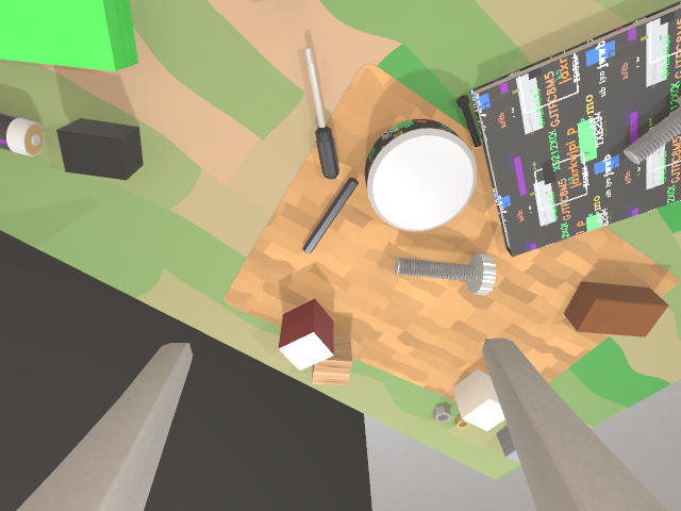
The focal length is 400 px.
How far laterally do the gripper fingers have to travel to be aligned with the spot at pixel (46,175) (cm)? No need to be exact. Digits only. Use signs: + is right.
-24
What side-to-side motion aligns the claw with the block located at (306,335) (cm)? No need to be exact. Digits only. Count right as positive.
-3
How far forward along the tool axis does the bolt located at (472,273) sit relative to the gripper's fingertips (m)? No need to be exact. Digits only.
0.23
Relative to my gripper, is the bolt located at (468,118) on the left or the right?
right
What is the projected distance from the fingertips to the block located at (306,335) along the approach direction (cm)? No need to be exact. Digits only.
21
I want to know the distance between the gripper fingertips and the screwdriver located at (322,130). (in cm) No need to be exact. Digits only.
25
